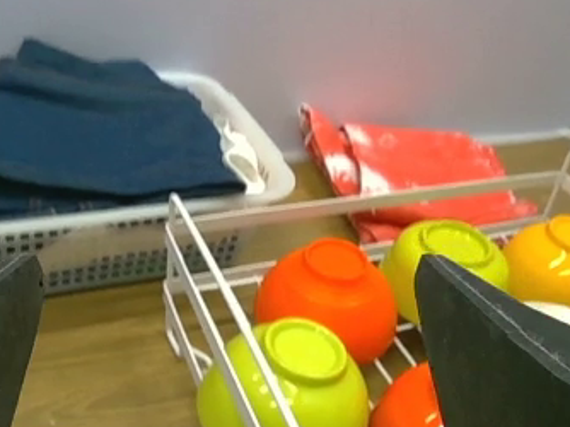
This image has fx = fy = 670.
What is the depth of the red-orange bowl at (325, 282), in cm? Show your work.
Actual size ≈ 10.0 cm
Edges: (272, 269), (397, 320)
Size in the image = √((397 − 272)² + (320 − 269)²) = 135 px
Depth = focal length × actual size / size in the image = 670 × 10.0 / 135 = 49.6 cm
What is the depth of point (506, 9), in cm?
87.1
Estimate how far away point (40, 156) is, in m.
0.551
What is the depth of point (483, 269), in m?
0.525
